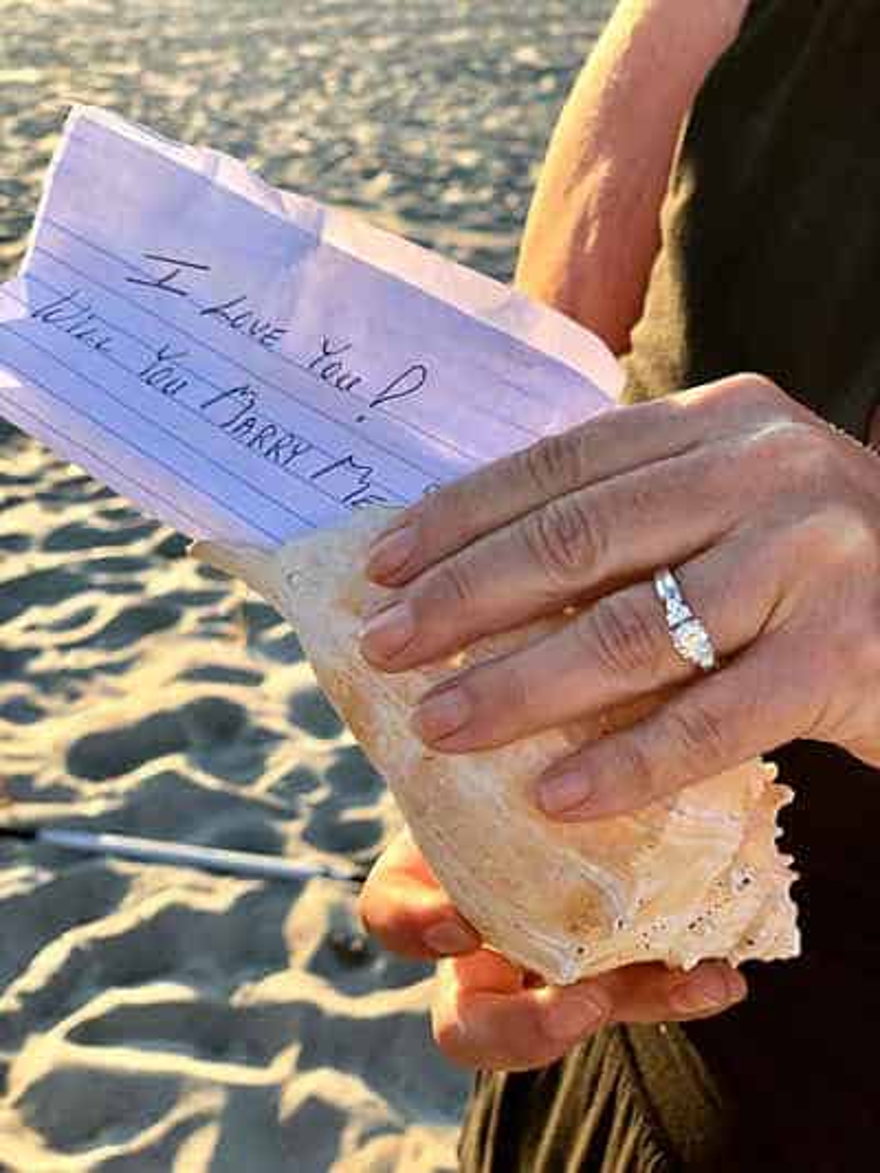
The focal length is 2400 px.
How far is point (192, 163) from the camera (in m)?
0.529
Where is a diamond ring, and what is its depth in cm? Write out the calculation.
Location: (685, 623)
Endpoints: (658, 571), (707, 670)
Apparent size = sqrt((707 - 658)^2 + (670 - 571)^2) = 110 px
Physical size: about 2.1 cm
Depth = focal length * physical size / apparent size = 2400 * 2.1 / 110 = 45.8 cm
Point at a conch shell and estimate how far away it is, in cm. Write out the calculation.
Location: (498, 824)
Endpoints: (194, 551), (793, 956)
Apparent size = sqrt((793 - 194)^2 + (956 - 551)^2) = 723 px
Physical size: about 14.7 cm
Depth = focal length * physical size / apparent size = 2400 * 14.7 / 723 = 48.8 cm
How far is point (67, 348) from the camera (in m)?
0.521
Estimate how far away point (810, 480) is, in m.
0.455
